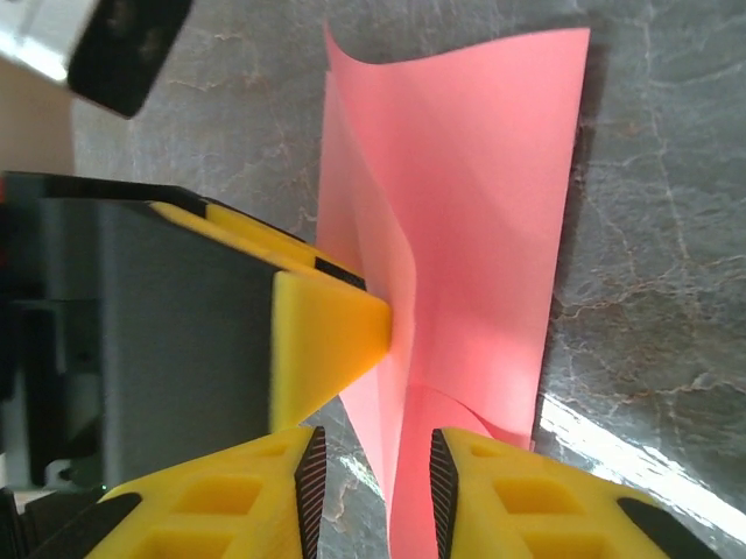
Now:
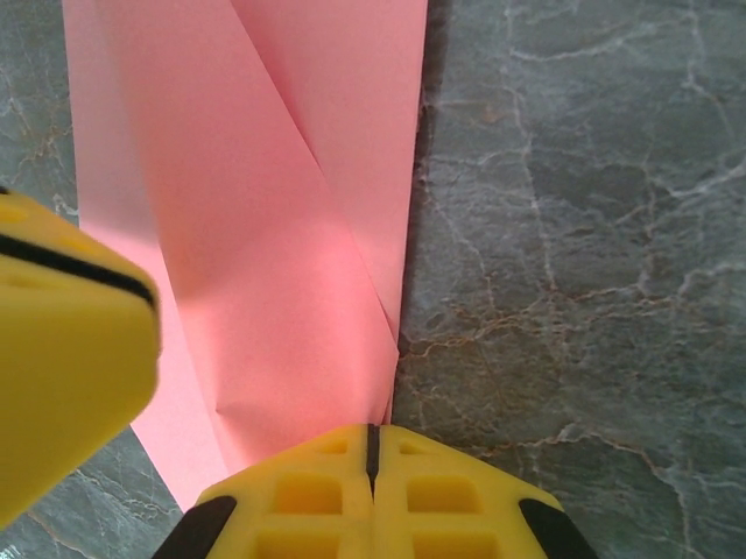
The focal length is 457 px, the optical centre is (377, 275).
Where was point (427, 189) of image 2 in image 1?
[581, 186]
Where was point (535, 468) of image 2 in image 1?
[671, 414]
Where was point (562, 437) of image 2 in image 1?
[696, 385]
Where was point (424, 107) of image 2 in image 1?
[581, 127]
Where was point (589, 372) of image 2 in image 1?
[719, 327]
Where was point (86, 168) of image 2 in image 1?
[325, 187]
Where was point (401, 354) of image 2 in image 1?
[554, 315]
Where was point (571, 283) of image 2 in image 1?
[702, 253]
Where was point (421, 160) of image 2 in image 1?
[576, 165]
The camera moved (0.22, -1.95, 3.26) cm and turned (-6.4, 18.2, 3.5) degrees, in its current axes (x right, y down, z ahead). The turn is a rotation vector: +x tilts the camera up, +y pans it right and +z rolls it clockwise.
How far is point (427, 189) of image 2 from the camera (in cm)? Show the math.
Match in image 1: (581, 186)
Lens distortion: small
Without the rotation = (581, 186) rotated by (6.4, -18.2, -3.5) degrees = (420, 133)
Disparity in y = 133 - 189 = -56 px
Pixels from centre = 133 - 275 = -142 px
Depth = (focal length × move down - pixels from centre × move ahead) / disparity = (457 × (-1.95) - (-142) × 3.26) / (-56) = (-891.15 - (-462.92)) / (-56) = -428.23 / (-56) = 7.6 cm
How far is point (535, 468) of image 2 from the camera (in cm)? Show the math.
Match in image 1: (671, 414)
Lens distortion: small
Without the rotation = (671, 414) rotated by (6.4, -18.2, -3.5) degrees = (496, 334)
Disparity in y = 334 - 468 = -134 px
Pixels from centre = 334 - 275 = 59 px
Depth = (focal length × move down - pixels from centre × move ahead) / disparity = (457 × (-1.95) - 59 × 3.26) / (-134) = (-891.15 - 192.34) / (-134) = -1083.49 / (-134) = 8.1 cm
